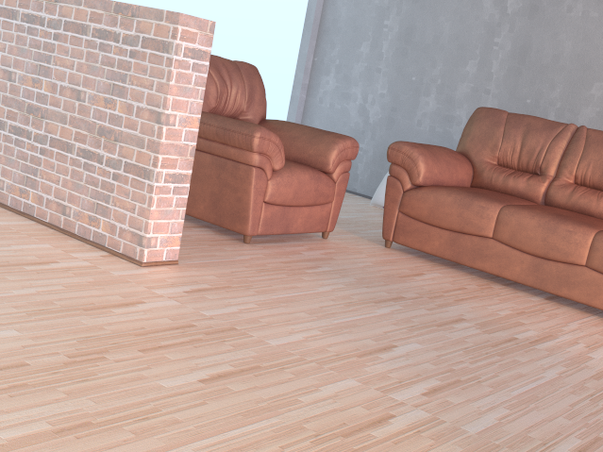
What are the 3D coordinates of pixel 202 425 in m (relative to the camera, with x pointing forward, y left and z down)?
(2.17, 0.26, 0.52)

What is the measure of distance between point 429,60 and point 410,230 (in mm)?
2361

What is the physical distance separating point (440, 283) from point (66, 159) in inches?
77.3

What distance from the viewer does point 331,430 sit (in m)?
2.28

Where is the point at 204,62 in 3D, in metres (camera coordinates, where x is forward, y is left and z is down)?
(3.60, 0.40, -0.68)

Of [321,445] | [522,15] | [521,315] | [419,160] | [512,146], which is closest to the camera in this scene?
[321,445]

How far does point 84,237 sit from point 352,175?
3.83m

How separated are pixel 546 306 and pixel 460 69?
9.47 feet

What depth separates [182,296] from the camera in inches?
129

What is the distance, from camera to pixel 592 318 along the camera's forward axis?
4.27m

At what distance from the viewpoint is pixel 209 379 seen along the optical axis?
8.16 feet

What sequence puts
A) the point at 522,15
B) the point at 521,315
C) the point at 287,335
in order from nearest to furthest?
the point at 287,335
the point at 521,315
the point at 522,15

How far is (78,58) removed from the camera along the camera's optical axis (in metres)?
3.84

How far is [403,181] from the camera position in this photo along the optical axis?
16.5 feet

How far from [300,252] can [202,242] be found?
1.78ft

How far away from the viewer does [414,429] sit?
2383 mm

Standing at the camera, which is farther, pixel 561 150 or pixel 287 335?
pixel 561 150

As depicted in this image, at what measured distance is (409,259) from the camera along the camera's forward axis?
4889 millimetres

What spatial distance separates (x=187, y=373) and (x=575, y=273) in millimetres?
2592

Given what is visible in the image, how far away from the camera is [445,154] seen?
17.3 feet

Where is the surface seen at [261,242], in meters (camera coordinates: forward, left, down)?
(4.60, 0.21, 0.09)

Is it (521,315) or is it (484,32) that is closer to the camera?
(521,315)

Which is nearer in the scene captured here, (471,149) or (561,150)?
(561,150)
